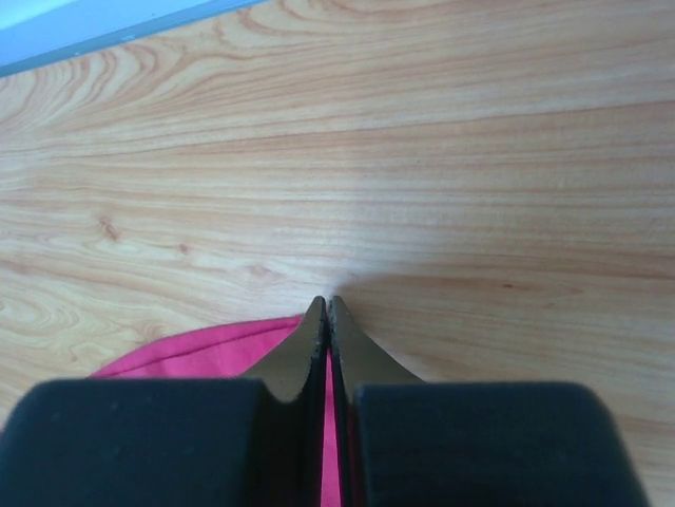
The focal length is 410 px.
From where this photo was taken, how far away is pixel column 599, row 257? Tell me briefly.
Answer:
Maybe 110 millimetres.
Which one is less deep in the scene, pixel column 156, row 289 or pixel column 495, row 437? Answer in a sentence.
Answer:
It looks like pixel column 495, row 437 is nearer.
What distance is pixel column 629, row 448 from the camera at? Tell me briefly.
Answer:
Roughly 112 millimetres.
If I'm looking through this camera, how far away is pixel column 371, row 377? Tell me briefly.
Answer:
Depth: 80 millimetres.
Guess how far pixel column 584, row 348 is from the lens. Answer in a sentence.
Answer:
I'd say 115 millimetres.
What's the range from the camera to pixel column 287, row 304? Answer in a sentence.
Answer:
The depth is 164 millimetres.
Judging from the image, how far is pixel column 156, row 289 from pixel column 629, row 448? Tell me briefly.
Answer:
About 196 millimetres apart.
